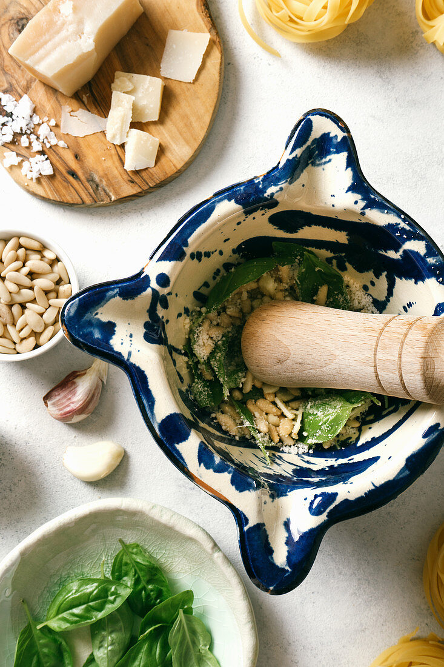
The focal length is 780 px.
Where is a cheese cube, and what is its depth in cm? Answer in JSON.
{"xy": [119, 117], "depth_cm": 38.7}
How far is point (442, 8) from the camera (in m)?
0.390
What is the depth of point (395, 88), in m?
0.404
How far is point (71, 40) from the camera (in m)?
0.376
